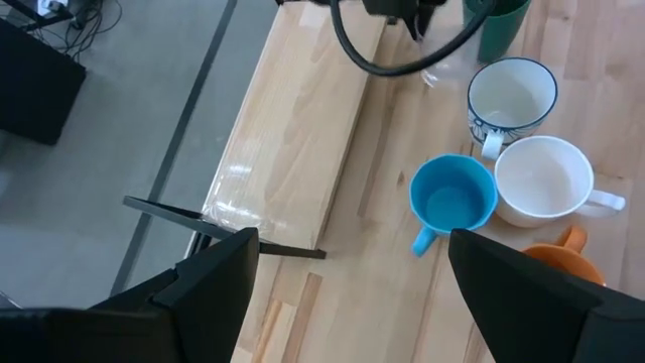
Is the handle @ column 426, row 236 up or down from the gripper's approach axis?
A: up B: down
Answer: B: down
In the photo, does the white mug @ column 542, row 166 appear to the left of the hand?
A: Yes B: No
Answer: B: No
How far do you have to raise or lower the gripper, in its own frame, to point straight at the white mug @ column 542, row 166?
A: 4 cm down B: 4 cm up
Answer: A: 4 cm down
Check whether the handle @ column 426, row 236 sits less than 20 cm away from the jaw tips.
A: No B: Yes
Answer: A: No
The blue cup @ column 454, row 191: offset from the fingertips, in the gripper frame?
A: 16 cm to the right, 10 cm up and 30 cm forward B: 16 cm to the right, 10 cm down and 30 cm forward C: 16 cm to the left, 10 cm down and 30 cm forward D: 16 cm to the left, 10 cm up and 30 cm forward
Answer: B: 16 cm to the right, 10 cm down and 30 cm forward
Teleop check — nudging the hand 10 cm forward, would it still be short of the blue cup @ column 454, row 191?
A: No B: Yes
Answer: B: Yes
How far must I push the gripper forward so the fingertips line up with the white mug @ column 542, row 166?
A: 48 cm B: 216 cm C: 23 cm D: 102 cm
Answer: C: 23 cm
